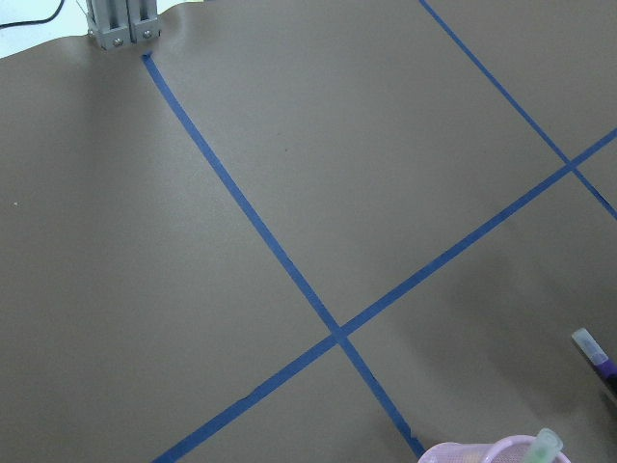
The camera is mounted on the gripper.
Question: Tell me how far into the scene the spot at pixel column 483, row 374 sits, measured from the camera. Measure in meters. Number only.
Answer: 0.422

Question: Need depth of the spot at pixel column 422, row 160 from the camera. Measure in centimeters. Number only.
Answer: 51.3

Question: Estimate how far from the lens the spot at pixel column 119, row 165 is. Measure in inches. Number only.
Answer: 16.5

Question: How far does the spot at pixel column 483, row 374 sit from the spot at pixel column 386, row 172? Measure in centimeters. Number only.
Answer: 22.7

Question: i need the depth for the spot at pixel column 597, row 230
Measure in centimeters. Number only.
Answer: 53.7

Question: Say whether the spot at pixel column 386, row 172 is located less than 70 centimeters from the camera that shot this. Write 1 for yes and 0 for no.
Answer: 1

